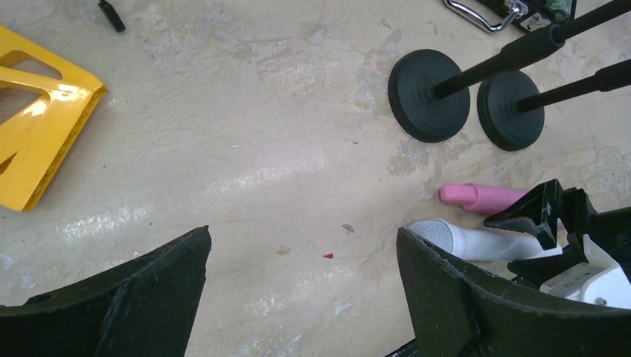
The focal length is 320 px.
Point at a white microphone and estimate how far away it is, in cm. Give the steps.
Position in the image: (474, 245)
Opposite edges: (481, 260), (486, 231)
Apparent size = √((486 − 481)² + (260 − 231)²) = 29 px
Actual size ≈ 3.3 cm
Depth = focal length × actual size / apparent size = 320 × 3.3 / 29 = 36.4 cm
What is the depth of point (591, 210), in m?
0.280
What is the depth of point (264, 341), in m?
0.290
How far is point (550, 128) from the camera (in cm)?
46.0
